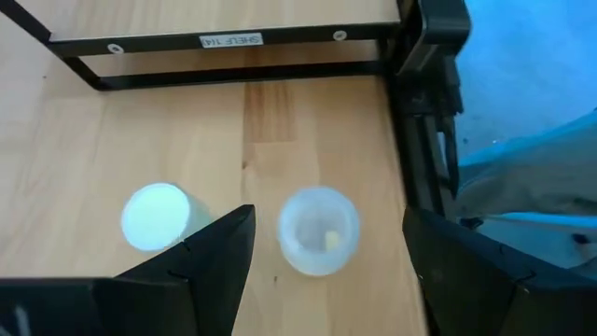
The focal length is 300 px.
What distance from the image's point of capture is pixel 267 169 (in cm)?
18.7

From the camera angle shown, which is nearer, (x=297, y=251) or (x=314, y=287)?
(x=297, y=251)

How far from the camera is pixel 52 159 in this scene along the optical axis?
191 mm

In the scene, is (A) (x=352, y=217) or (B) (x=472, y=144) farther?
(B) (x=472, y=144)

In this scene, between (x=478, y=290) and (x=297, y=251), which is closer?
(x=478, y=290)

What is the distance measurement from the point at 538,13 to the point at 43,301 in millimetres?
1704

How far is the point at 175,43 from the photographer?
173mm

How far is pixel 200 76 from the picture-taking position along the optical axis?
0.211m

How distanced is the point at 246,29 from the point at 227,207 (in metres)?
0.103

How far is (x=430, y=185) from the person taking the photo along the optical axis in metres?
0.179

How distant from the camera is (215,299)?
7.4 cm

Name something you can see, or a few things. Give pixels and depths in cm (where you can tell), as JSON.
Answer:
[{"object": "white-capped bottle", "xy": [157, 217], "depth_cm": 11.3}, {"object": "clear upright bottle", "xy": [318, 230]}]

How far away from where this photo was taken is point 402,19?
0.167 meters

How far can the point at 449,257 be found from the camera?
7.7 cm

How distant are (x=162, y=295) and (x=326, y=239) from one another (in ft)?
0.222

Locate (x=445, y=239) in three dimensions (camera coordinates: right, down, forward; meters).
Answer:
(0.038, 0.018, 0.079)

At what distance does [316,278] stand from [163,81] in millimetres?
166

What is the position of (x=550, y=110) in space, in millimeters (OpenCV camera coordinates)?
(888, -214, 1062)
